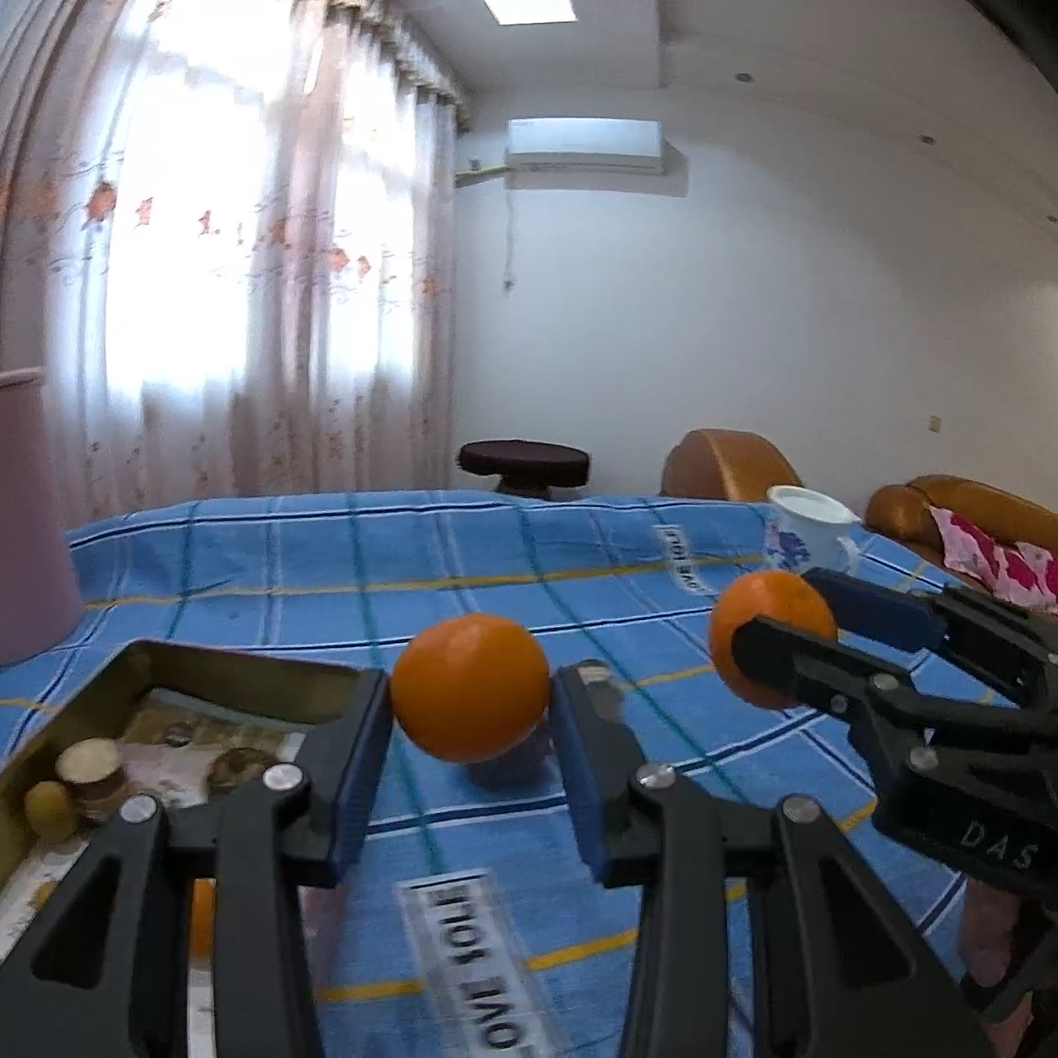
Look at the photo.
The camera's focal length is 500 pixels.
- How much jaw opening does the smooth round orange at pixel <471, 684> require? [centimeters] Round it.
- Roughly 4 centimeters.
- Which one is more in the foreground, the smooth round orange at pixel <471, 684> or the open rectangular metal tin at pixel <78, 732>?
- The smooth round orange.
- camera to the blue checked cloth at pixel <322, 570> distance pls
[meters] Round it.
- Roughly 0.41 meters.
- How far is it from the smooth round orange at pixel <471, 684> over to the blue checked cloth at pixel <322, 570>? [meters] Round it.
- Roughly 0.33 meters.
